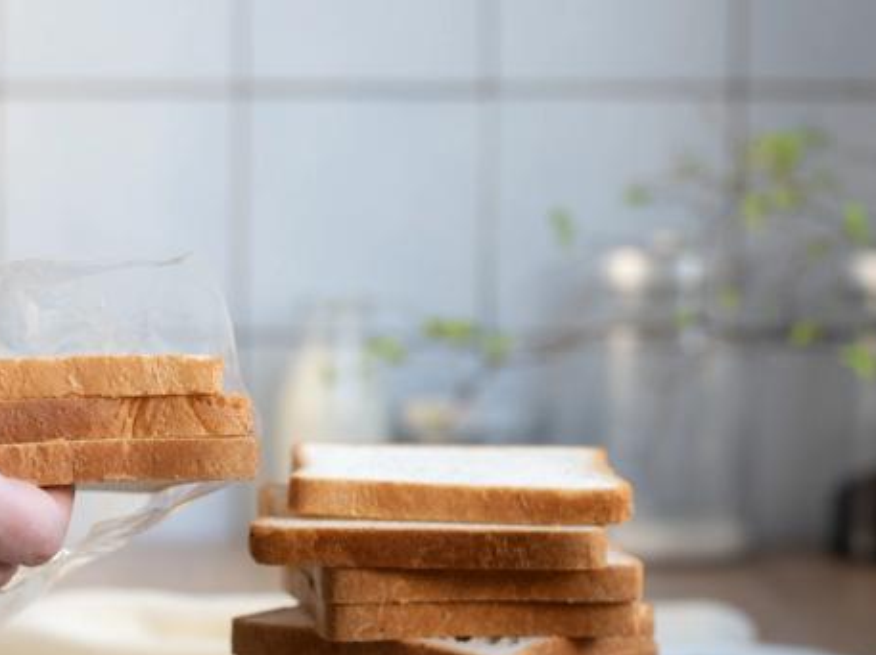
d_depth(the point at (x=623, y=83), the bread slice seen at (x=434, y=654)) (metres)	0.80
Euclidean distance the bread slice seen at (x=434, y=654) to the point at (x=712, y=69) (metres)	0.87
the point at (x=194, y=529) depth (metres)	1.75
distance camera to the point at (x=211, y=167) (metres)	1.73
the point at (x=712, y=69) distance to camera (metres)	1.71
